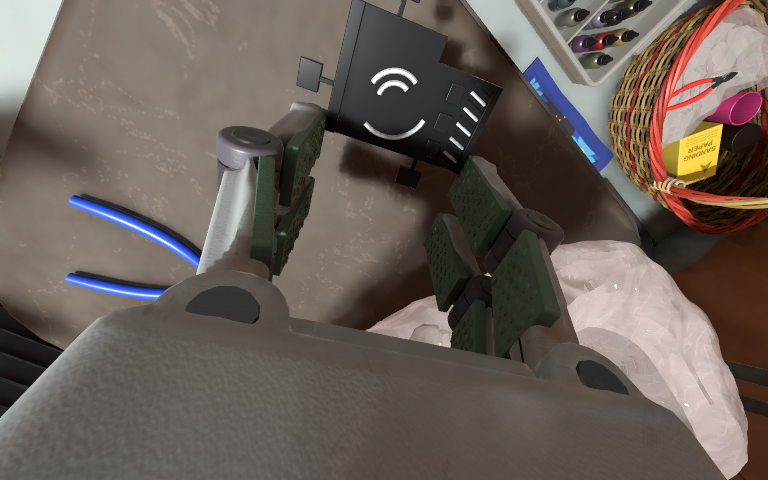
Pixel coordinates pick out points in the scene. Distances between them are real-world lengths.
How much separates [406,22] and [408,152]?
4.5 cm

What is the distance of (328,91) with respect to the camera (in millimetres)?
182

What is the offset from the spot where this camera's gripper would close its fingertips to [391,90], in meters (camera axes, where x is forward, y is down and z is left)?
(-0.013, -0.040, -0.004)

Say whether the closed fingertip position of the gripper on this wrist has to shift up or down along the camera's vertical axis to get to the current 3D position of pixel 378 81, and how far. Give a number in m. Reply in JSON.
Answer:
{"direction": "up", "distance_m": 0.043}

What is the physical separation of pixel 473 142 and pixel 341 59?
0.194 feet

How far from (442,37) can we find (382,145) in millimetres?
43

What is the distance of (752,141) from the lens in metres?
0.586

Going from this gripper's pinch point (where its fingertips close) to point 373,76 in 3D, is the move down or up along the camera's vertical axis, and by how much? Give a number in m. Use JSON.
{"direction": "up", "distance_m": 0.044}

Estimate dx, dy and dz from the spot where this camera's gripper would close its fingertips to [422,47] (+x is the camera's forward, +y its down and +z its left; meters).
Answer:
(-0.021, -0.052, -0.014)

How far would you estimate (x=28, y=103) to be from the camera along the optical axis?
17.4 centimetres

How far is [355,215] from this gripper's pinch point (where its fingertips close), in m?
0.093

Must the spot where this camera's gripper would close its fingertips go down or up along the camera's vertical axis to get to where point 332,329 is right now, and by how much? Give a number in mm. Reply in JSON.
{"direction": "down", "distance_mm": 29}

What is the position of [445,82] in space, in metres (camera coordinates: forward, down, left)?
(0.114, -0.058, -0.023)

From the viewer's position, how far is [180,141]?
0.616 feet

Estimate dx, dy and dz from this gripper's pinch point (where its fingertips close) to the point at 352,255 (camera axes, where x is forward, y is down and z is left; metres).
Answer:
(0.106, 0.027, 0.023)

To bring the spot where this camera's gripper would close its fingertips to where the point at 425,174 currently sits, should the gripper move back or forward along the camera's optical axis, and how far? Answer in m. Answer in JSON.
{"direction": "forward", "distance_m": 0.082}

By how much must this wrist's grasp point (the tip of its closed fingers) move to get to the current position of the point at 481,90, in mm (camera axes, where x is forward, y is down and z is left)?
(-13, -40, -37)

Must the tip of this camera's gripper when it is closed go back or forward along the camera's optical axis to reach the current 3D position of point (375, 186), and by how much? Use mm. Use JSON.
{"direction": "forward", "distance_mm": 83}

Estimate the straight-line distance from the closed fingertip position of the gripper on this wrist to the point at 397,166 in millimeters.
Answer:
85

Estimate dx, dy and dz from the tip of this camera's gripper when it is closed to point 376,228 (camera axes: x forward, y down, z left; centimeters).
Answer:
(9.7, 0.7, 0.5)
